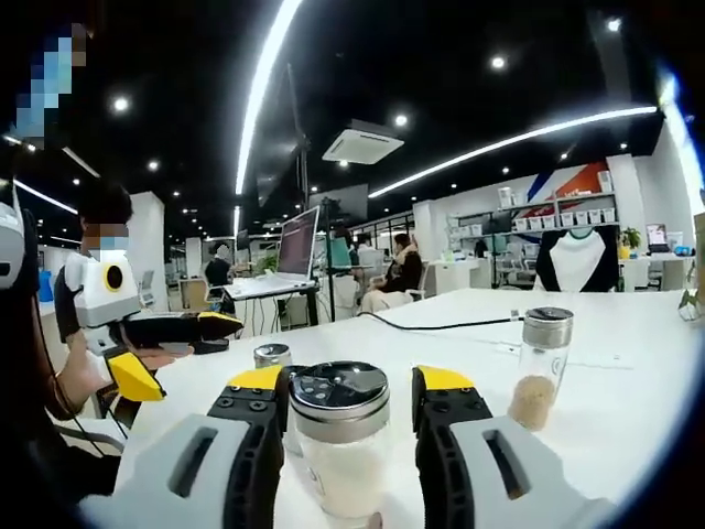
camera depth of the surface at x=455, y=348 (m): 0.394
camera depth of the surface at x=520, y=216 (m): 4.018
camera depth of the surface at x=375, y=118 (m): 2.826
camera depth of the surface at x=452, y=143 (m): 3.512
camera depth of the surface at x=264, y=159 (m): 0.873
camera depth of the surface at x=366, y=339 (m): 0.510
